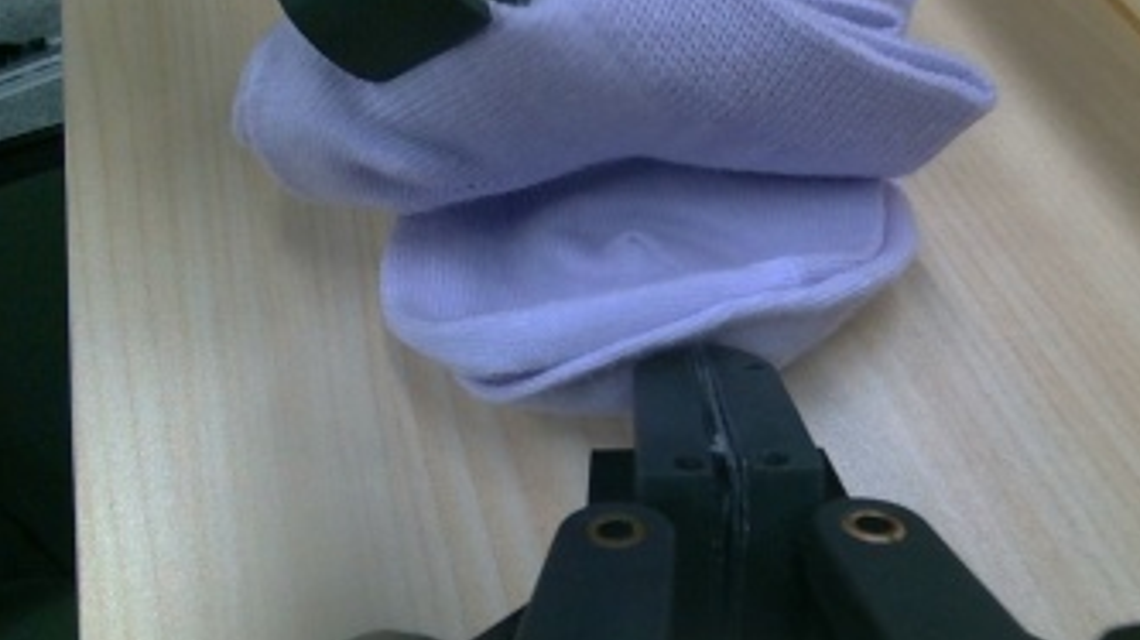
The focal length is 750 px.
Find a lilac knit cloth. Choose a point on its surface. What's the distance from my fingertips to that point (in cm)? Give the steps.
Where the fingertips would meet: pixel (691, 409), depth: about 11.2 cm
Lilac knit cloth: pixel (727, 80), depth: about 9.3 cm
Ahead = object depth - fingertip depth = 9.3 - 11.2 = -1.9 cm
Right of the fingertips: about 0.3 cm
Down from the fingertips: about -4.2 cm
Distance = sqrt(ahead^2 + right^2 + down^2) = sqrt((-1.9)^2 + 0.3^2 + (-4.2)^2) = 4.6 cm
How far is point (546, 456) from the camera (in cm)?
11.7
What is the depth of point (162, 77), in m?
0.162
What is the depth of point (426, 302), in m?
0.100
